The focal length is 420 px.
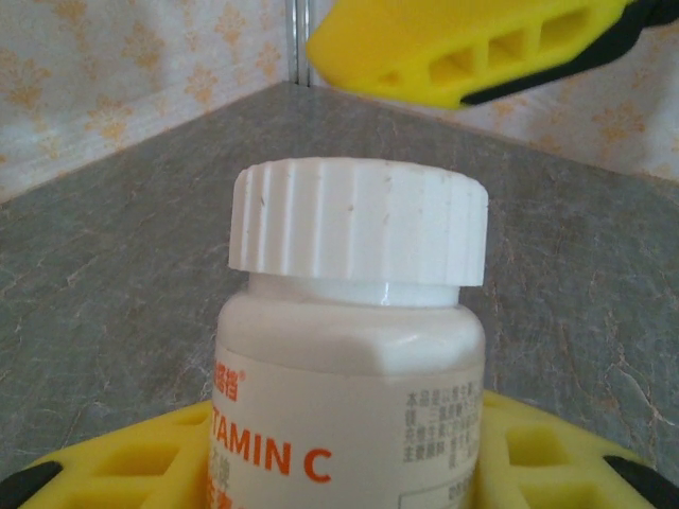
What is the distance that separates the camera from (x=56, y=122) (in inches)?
16.99

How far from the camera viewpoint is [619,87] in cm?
50.3

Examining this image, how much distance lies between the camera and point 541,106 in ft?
1.838

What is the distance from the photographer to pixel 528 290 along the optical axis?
1.117 ft

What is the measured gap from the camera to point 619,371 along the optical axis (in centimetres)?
28.2

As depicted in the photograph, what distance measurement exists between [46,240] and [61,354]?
0.140 meters

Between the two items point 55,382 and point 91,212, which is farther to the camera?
point 91,212

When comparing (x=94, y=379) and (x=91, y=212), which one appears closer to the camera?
(x=94, y=379)

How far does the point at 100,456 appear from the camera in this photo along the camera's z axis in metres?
0.064

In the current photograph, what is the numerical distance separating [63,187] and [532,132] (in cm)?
59.0

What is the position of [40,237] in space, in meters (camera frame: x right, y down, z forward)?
(-0.263, -0.017, 0.371)

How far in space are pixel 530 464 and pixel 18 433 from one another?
282mm

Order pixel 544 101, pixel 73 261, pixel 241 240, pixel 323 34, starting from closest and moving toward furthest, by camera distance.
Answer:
1. pixel 241 240
2. pixel 323 34
3. pixel 73 261
4. pixel 544 101

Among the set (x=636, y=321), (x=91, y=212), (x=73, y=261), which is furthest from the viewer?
(x=91, y=212)

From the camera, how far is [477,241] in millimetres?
64

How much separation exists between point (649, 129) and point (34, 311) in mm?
672

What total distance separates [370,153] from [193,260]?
0.262m

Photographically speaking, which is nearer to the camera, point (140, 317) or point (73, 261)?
point (140, 317)

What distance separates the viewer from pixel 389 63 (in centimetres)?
8.6

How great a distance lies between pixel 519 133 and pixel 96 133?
1.807 feet

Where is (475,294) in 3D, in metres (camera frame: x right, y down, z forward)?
(0.113, 0.031, 0.334)

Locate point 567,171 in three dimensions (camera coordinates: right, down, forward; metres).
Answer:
(0.279, -0.101, 0.496)

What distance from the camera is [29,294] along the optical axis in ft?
1.044
